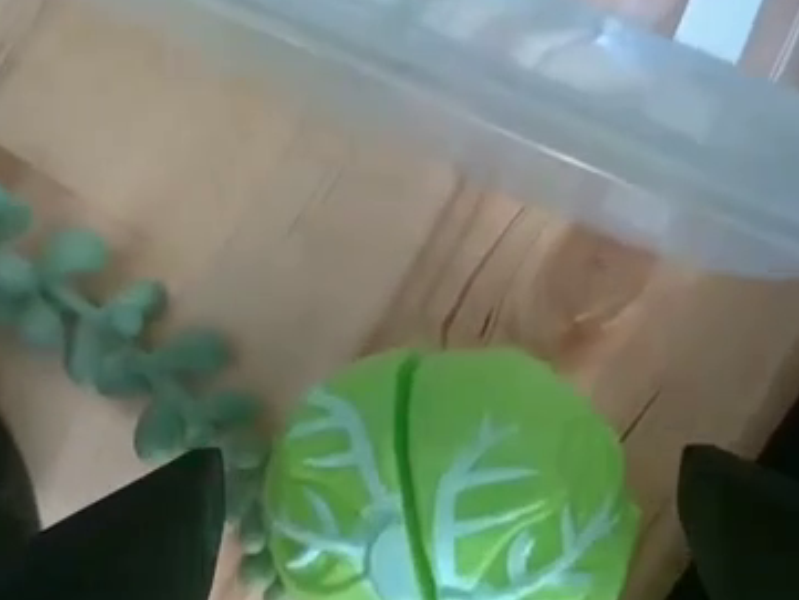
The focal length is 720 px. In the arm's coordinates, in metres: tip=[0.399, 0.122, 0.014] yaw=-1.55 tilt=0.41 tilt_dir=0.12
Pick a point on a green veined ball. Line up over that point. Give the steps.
Green veined ball: pixel (443, 516)
Going straight down, the gripper lands at: (463, 474)
Offset right in the image ≈ -0.003 m
Offset up in the image ≈ -0.003 m
Image right, in the arm's axes = (cos(yaw), sin(yaw)) = (cos(-1.55), sin(-1.55)) = (0.021, -1.000)
Image up, in the arm's axes = (-sin(yaw), cos(yaw)) = (1.000, 0.021)
Move = offset right × image right + offset up × image up = -0.003 × (0.021, -1.000) + (-0.003) × (1.000, 0.021) = (-0.003, 0.003) m
Target = tip + move = (0.399, 0.122) + (-0.003, 0.003) = (0.396, 0.125) m
Length of the move = √((-0.003)² + 0.003²) = 0.004 m
Lined up before moving (within 0.02 m)? 0.004 < 0.02, so yes
